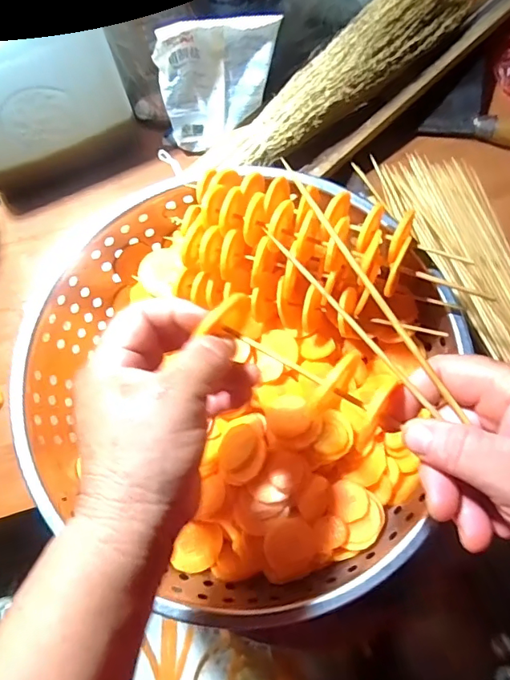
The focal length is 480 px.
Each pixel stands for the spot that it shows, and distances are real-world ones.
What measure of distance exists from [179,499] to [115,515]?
0.029 metres

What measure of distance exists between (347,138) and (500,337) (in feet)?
0.786

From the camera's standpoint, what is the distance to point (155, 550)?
21.6cm

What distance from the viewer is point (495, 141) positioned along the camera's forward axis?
1.642 feet

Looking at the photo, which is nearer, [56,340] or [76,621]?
[76,621]

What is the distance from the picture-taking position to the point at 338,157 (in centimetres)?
46.9

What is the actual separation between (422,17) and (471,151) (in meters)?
0.138

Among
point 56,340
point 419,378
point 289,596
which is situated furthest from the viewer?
point 56,340

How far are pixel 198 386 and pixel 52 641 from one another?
0.381 feet

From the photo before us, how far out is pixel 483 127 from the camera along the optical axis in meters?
0.499

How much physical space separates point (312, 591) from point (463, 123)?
471mm

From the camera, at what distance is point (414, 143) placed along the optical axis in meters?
0.509

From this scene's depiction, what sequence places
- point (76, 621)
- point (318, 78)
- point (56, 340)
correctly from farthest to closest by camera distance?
1. point (318, 78)
2. point (56, 340)
3. point (76, 621)

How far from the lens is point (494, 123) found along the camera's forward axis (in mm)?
494

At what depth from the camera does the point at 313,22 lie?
1.615 ft

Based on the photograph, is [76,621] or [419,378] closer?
[76,621]

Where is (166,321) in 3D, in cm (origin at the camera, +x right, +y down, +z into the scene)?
(-4.8, -1.0, 26.3)

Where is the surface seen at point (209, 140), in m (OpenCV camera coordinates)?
(-0.047, -0.207, 0.499)

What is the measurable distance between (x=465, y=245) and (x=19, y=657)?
18.44 inches

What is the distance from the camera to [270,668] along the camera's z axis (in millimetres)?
593

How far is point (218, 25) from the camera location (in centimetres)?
39.8

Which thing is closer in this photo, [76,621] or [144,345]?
[76,621]

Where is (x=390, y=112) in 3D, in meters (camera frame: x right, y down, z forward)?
(0.135, -0.226, 0.479)
